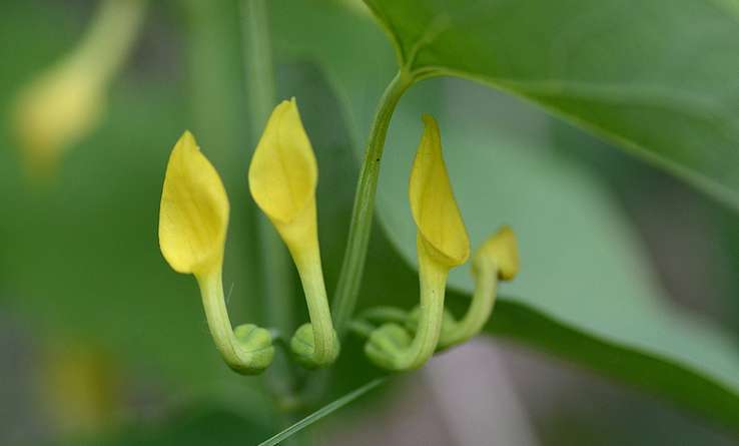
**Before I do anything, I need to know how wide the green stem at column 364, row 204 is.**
0.2 cm

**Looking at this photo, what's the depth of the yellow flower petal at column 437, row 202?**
16.4 cm

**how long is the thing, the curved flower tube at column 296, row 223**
2.6 cm

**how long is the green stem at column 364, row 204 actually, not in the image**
2.8 cm

